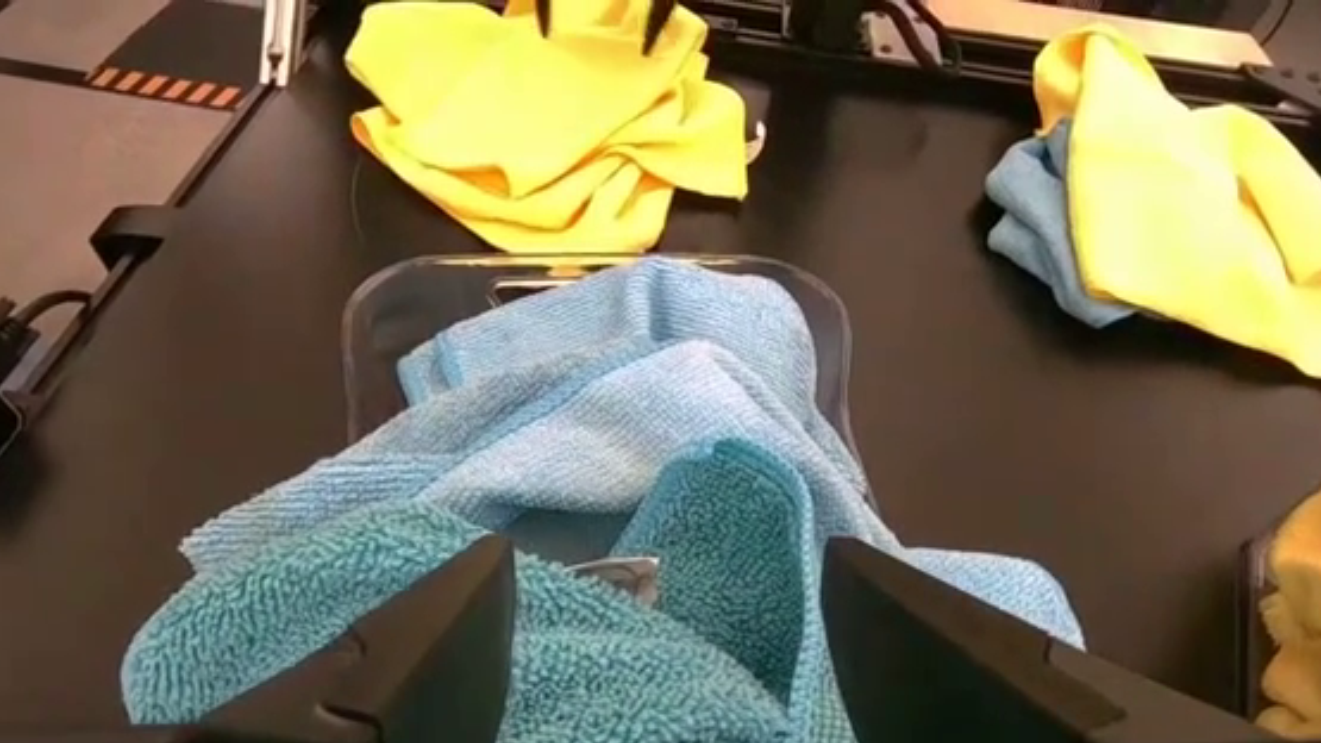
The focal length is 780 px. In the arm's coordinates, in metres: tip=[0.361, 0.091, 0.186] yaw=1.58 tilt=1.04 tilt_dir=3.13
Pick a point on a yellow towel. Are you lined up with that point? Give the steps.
Yellow towel: at (1310, 610)
Spot straight below the gripper: (653, 677)
Error right in the image: about 0.263 m
Error up in the image: about 0.077 m
Image right, in the arm's axes = (cos(yaw), sin(yaw)) = (cos(1.58), sin(1.58)) = (-0.009, 1.000)
Image up, in the arm's axes = (-sin(yaw), cos(yaw)) = (-1.000, -0.009)
Move = error right * image right + error up * image up = 0.263 * (-0.009, 1.000) + 0.077 * (-1.000, -0.009) = (-0.079, 0.262) m
Goal = tip + move = (0.361, 0.091) + (-0.079, 0.262) = (0.282, 0.353) m
Length of the move = sqrt((-0.079)^2 + 0.262^2) = 0.274 m
Lined up (within 0.02 m)? 0.274 >= 0.02, so no
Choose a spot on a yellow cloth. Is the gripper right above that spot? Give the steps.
Yellow cloth: at (548, 132)
Spot straight below the gripper: (653, 677)
Error right in the image: about -0.039 m
Error up in the image: about 0.365 m
Image right, in the arm's axes = (cos(yaw), sin(yaw)) = (cos(1.58), sin(1.58)) = (-0.009, 1.000)
Image up, in the arm's axes = (-sin(yaw), cos(yaw)) = (-1.000, -0.009)
Move = error right * image right + error up * image up = -0.039 * (-0.009, 1.000) + 0.365 * (-1.000, -0.009) = (-0.365, -0.042) m
Goal = tip + move = (0.361, 0.091) + (-0.365, -0.042) = (-0.004, 0.049) m
Length of the move = sqrt((-0.365)^2 + (-0.042)^2) = 0.367 m
Lined up (within 0.02 m)? 0.367 >= 0.02, so no
